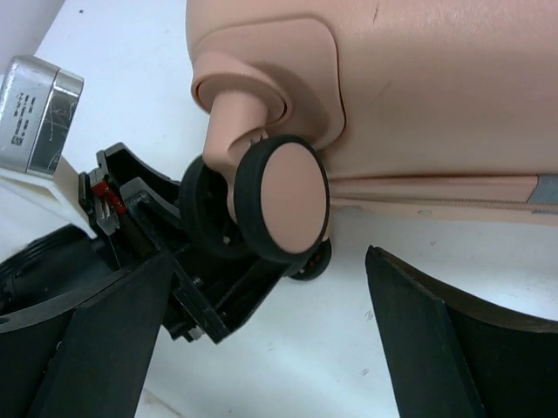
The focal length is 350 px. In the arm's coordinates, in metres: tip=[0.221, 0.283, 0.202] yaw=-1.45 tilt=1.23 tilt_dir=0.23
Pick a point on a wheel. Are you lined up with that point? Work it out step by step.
Wheel: at (283, 200)
Spot straight below the gripper: (339, 295)
Offset right in the image: about 0.008 m (measured in the arm's xy plane; from this camera angle, the point appears left of the landing spot)
Offset up in the image: about 0.023 m
Image right, in the arm's axes = (cos(yaw), sin(yaw)) = (cos(-1.45), sin(-1.45)) = (0.121, -0.993)
Image up, in the arm's axes = (-sin(yaw), cos(yaw)) = (0.993, 0.121)
Move = offset right * image right + offset up * image up = 0.008 * (0.121, -0.993) + 0.023 * (0.993, 0.121) = (0.024, -0.005) m
Goal = tip + move = (0.221, 0.283) + (0.024, -0.005) = (0.245, 0.278) m
Length of the move = sqrt(0.024^2 + (-0.005)^2) = 0.025 m
Lined up (within 0.02 m)? 0.025 >= 0.02, so no
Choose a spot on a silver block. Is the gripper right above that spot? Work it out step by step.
Silver block: at (35, 117)
Spot straight below the gripper: (339, 295)
Offset right in the image: about -0.076 m
Offset up in the image: about 0.049 m
Image right, in the arm's axes = (cos(yaw), sin(yaw)) = (cos(-1.45), sin(-1.45)) = (0.121, -0.993)
Image up, in the arm's axes = (-sin(yaw), cos(yaw)) = (0.993, 0.121)
Move = offset right * image right + offset up * image up = -0.076 * (0.121, -0.993) + 0.049 * (0.993, 0.121) = (0.039, 0.081) m
Goal = tip + move = (0.221, 0.283) + (0.039, 0.081) = (0.260, 0.364) m
Length of the move = sqrt(0.039^2 + 0.081^2) = 0.090 m
Lined up (within 0.02 m)? 0.090 >= 0.02, so no
